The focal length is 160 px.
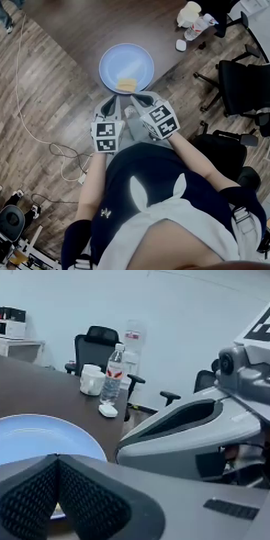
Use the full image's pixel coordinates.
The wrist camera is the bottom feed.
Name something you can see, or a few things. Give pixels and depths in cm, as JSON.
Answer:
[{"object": "plate", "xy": [15, 431], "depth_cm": 30.4}]

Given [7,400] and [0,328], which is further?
[0,328]

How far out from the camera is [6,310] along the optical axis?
5.620 feet

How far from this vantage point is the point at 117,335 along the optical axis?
69.00 inches

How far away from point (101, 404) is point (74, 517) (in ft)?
1.86

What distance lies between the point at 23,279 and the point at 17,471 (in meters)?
3.99

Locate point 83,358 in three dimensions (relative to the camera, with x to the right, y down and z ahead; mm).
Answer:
(-501, -481, 1624)

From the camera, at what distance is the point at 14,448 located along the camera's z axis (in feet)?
0.89

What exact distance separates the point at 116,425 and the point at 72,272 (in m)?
3.21

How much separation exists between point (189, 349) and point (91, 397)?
256.4cm

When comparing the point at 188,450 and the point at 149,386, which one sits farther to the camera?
the point at 149,386

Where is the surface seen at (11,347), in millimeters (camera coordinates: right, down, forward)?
(-1860, -894, 1973)

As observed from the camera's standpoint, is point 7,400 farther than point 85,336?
No

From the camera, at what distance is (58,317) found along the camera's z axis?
2550 millimetres

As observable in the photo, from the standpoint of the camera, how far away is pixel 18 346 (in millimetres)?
2153

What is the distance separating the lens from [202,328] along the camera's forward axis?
9.013 ft

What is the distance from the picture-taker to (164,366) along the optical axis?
9.440ft

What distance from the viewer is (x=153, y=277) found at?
2488mm
